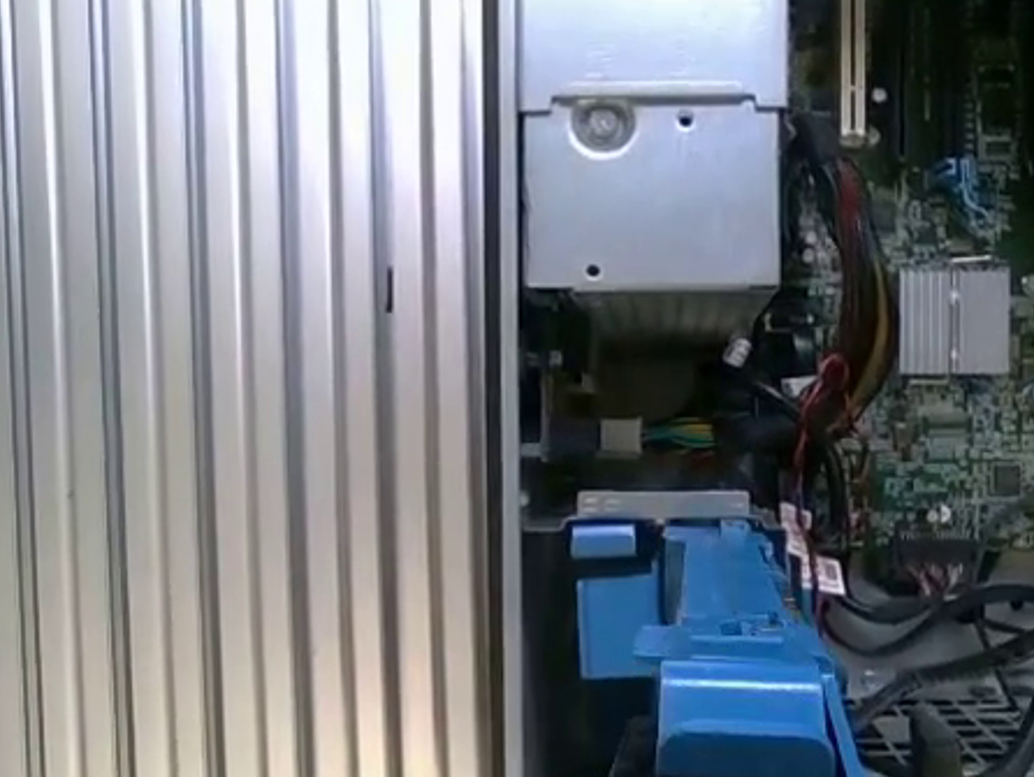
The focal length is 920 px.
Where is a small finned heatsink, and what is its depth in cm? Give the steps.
Location: (954, 321)
Opposite edges: (954, 260), (954, 376)
Size in pixels = 376 - 260 = 116 px
Physical size ≈ 4.6 cm
Depth = focal length × physical size / size in pixels = 920 × 4.6 / 116 = 36.5 cm
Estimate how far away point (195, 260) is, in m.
0.39
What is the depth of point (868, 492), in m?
0.37
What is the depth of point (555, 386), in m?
0.26
